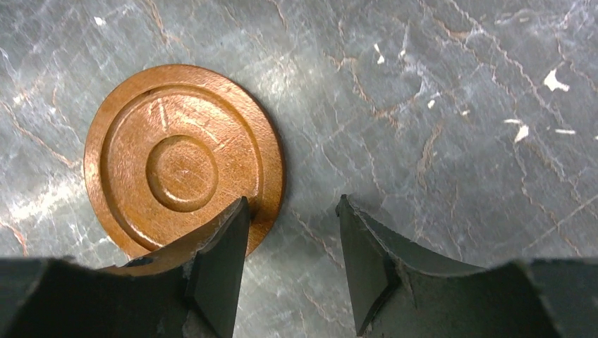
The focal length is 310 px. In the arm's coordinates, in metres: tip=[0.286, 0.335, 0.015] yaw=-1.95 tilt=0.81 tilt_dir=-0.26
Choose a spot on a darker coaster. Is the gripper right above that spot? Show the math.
Darker coaster: at (183, 162)
Going straight down, the gripper lands at: (296, 200)
Offset right in the image ≈ -0.058 m
Offset up in the image ≈ 0.020 m
Image right, in the arm's axes = (cos(yaw), sin(yaw)) = (cos(-1.95), sin(-1.95)) = (-0.370, -0.929)
Image up, in the arm's axes = (-sin(yaw), cos(yaw)) = (0.929, -0.370)
Move = offset right * image right + offset up * image up = -0.058 * (-0.370, -0.929) + 0.020 * (0.929, -0.370) = (0.040, 0.046) m
Goal = tip + move = (0.286, 0.335) + (0.040, 0.046) = (0.326, 0.381) m
Length of the move = sqrt(0.040^2 + 0.046^2) = 0.061 m
Lined up (within 0.02 m)? 0.061 >= 0.02, so no
